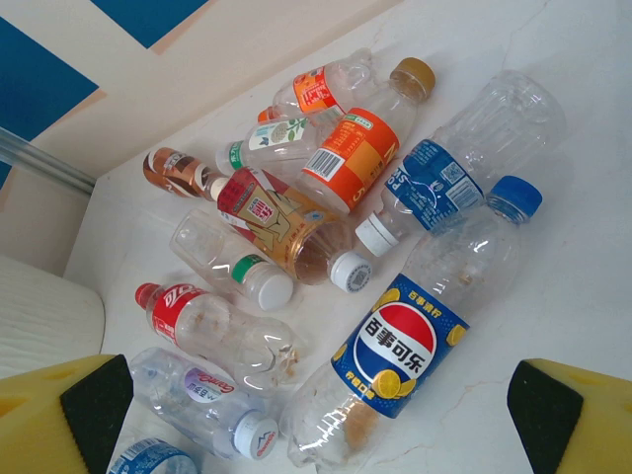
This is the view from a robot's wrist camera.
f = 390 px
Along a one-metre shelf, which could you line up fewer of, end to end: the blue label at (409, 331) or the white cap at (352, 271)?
the blue label
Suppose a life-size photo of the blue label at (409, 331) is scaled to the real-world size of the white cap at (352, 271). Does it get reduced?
yes
